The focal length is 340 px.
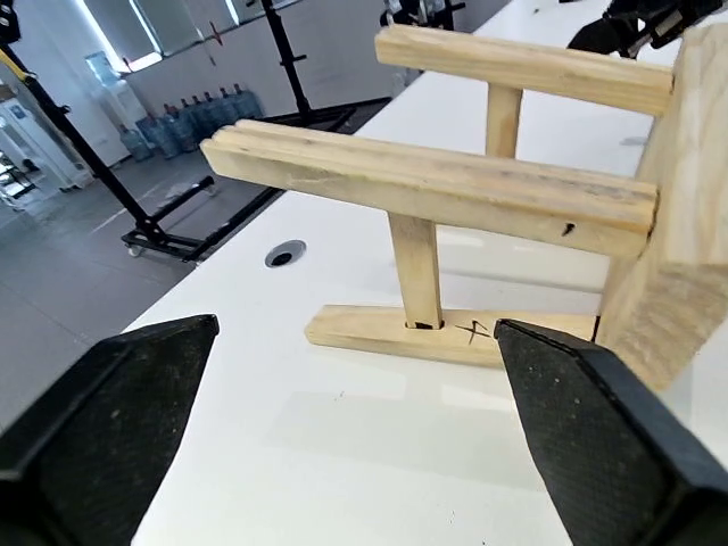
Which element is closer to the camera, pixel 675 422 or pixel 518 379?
pixel 675 422

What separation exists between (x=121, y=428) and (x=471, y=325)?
0.231m

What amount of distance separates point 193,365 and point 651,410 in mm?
94

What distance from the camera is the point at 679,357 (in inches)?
4.91

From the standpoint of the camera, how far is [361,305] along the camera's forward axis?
32.1 centimetres

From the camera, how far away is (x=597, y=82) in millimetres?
230

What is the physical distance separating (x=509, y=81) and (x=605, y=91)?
6.3 cm

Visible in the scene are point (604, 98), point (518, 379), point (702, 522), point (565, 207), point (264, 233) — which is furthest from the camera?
point (264, 233)

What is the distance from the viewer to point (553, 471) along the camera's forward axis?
6.9 centimetres

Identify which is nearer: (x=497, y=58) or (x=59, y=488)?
(x=59, y=488)

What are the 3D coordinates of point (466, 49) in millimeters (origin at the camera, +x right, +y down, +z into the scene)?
(74, -178, 248)

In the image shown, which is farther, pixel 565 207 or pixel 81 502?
pixel 565 207

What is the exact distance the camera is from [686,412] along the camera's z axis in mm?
192

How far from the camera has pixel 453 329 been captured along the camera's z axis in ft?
0.848

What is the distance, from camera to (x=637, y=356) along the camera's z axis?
13.2cm

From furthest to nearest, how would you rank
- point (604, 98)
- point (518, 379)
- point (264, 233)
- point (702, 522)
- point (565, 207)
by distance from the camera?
point (264, 233) → point (604, 98) → point (565, 207) → point (518, 379) → point (702, 522)

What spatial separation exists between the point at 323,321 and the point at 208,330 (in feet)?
0.732

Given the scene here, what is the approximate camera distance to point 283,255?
44.7cm

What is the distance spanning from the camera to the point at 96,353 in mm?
65

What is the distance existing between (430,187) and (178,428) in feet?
0.398

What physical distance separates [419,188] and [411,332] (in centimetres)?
14.8

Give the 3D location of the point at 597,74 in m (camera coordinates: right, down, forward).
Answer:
(0.155, -0.149, 0.229)

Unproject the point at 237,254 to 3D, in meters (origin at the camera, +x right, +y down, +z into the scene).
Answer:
(-0.178, -0.062, 0.486)
